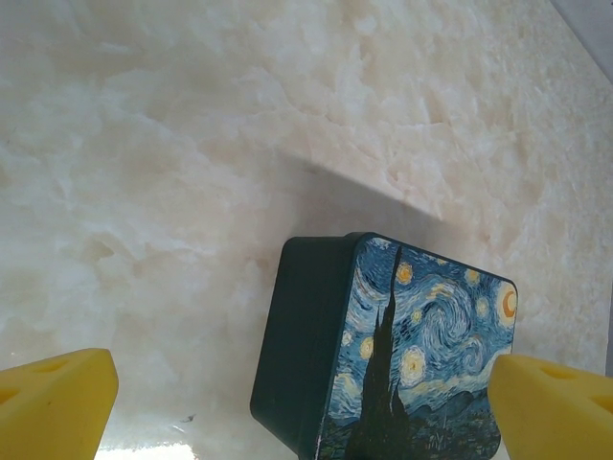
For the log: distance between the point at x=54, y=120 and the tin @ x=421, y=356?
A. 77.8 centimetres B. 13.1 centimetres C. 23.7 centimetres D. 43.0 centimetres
C. 23.7 centimetres
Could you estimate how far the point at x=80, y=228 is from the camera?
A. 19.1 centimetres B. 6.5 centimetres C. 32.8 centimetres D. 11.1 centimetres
A. 19.1 centimetres
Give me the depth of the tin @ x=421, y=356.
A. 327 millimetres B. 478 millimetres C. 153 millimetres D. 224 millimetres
D. 224 millimetres
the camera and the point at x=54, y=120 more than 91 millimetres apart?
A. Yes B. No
A. Yes
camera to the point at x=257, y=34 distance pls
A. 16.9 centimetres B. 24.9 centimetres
B. 24.9 centimetres
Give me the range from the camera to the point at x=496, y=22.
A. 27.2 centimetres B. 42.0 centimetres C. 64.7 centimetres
B. 42.0 centimetres
